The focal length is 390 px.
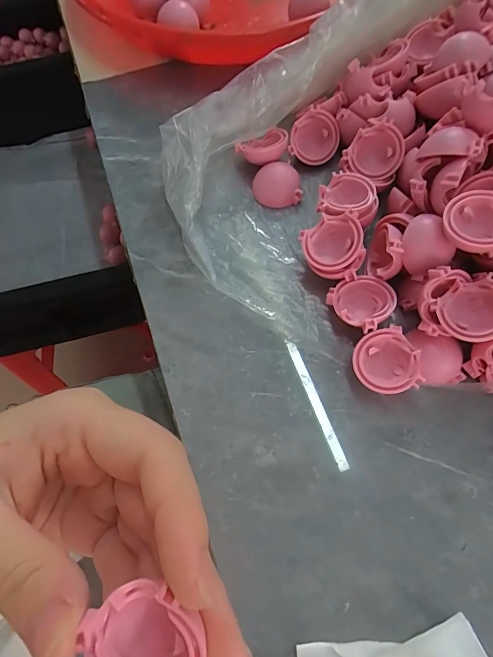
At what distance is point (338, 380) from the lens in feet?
0.622

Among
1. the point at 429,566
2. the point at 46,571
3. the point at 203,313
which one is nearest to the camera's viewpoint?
the point at 46,571

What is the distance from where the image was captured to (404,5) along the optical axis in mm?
232

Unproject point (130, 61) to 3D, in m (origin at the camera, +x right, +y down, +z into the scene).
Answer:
(-0.085, -0.196, 0.285)

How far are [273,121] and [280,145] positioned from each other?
1.7 cm

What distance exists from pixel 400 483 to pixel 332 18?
0.813 feet

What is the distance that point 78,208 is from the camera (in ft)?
1.941

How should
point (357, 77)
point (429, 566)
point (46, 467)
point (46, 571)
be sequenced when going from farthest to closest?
point (357, 77) → point (429, 566) → point (46, 467) → point (46, 571)

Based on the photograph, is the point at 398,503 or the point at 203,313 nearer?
the point at 398,503

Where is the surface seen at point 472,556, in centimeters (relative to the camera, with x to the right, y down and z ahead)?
(9.2, 9.3, 15.8)

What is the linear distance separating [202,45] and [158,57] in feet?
0.143

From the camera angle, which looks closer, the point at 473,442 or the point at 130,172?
the point at 473,442

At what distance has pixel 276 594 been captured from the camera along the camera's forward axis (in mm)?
155

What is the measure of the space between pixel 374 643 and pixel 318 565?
0.032 m

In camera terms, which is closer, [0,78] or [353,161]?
[353,161]

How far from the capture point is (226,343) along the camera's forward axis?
0.198 metres

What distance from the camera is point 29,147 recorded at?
0.631 metres

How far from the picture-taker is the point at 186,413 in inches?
7.31

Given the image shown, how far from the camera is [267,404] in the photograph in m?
0.187

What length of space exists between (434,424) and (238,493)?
0.095 metres

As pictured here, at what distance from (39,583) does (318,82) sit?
0.266 meters

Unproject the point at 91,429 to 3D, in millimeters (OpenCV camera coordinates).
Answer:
(-47, 31, 119)

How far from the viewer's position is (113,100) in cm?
27.8
